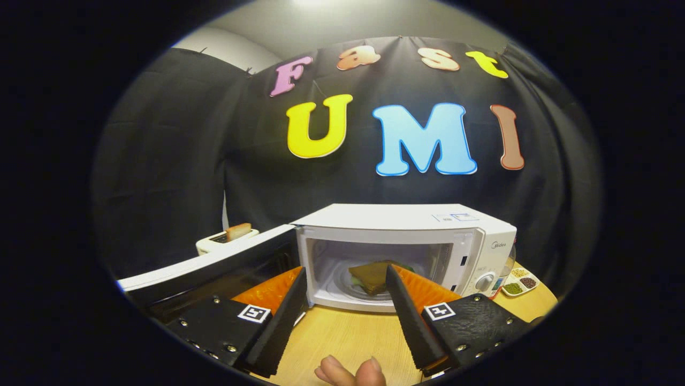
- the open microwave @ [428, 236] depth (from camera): 23.3 cm.
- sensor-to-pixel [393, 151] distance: 55.3 cm.
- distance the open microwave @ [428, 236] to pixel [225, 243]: 46.7 cm.
